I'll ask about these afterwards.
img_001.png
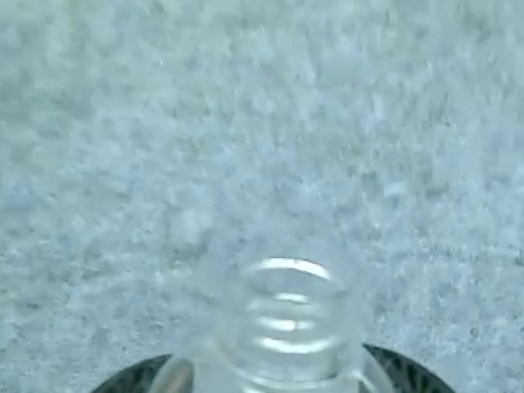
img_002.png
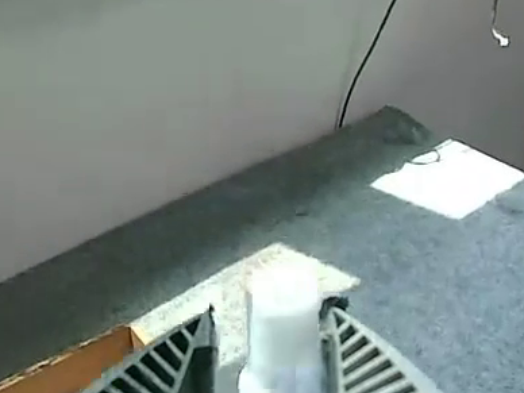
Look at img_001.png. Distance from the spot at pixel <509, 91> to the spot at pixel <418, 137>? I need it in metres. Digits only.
0.03
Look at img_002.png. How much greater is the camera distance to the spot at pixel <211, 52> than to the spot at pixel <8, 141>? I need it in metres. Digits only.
0.10
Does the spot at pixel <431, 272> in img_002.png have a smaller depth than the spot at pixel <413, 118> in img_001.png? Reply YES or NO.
NO.
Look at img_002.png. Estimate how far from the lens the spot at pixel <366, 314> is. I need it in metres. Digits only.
0.50
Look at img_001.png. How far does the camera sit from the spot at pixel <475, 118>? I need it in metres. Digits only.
0.21
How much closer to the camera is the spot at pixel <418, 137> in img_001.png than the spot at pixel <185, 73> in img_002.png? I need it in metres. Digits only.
0.35
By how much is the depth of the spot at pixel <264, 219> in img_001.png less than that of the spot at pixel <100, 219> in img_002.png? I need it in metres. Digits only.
0.36
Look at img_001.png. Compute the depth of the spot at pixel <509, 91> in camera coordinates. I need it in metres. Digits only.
0.21
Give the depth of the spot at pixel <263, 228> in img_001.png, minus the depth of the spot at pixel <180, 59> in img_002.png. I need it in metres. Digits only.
-0.34
